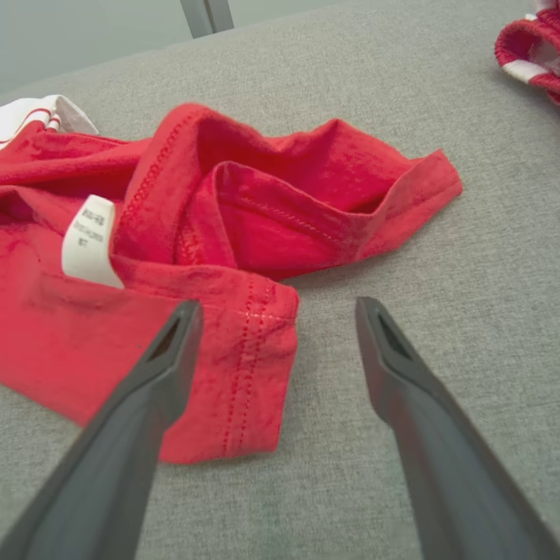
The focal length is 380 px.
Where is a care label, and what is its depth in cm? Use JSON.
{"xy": [89, 242], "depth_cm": 12.8}
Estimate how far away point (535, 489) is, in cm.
12.5
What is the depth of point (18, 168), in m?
0.19
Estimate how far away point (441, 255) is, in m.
0.17
